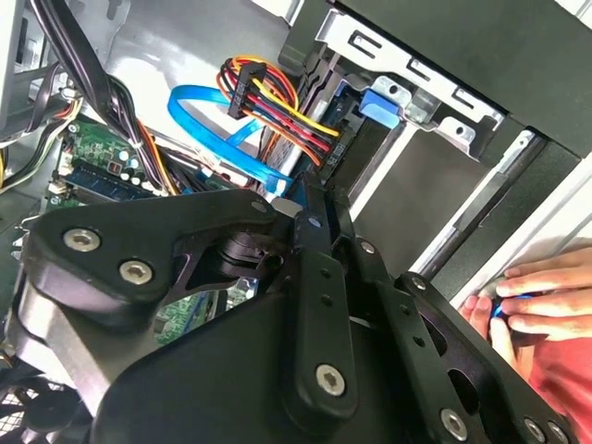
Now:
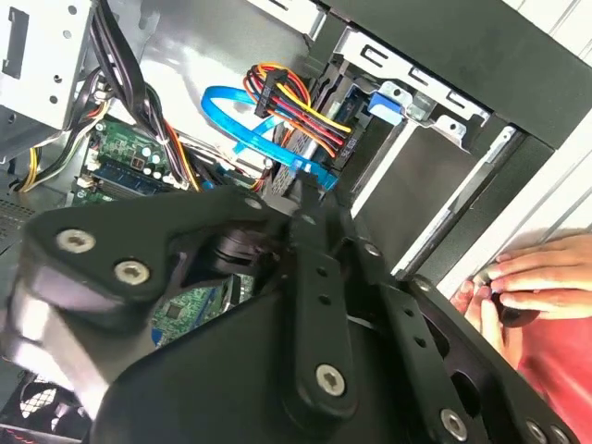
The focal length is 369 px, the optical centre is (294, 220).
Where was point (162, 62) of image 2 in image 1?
[140, 58]
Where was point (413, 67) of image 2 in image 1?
[411, 58]
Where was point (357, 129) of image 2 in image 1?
[346, 132]
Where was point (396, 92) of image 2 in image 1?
[392, 90]
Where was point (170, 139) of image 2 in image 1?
[144, 142]
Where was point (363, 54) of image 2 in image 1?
[352, 42]
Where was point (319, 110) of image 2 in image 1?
[305, 111]
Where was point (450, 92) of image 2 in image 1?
[457, 88]
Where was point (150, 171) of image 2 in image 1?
[128, 176]
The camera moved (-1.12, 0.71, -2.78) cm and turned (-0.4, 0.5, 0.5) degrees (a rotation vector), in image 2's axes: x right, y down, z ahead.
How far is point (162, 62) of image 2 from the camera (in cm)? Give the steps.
Match in image 1: (140, 58)
Lens distortion: small
With the camera's turn undone = (140, 58) rotated by (0.4, -0.5, -0.5) degrees = (134, 56)
Disparity in x = 134 − 162 = -28 px
Pixels from centre = 134 − 294 = -160 px
Depth = (focal length × move right − pixels from centre × move ahead) / disparity = (369 × (-1.12) − (-160) × (-2.78)) / (-28) = (-413.28 − 444.8) / (-28) = -858.08 / (-28) = 30.6 cm
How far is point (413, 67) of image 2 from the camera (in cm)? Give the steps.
Match in image 1: (411, 58)
Lens distortion: small
With the camera's turn undone = (411, 58) rotated by (0.4, -0.5, -0.5) degrees = (406, 54)
Disparity in y = 54 − 67 = -13 px
Pixels from centre = 54 − 220 = -166 px
Depth = (focal length × move down − pixels from centre × move ahead) / disparity = (369 × 0.71 − (-166) × (-2.78)) / (-13) = (261.99 − 461.48) / (-13) = -199.49 / (-13) = 15.3 cm
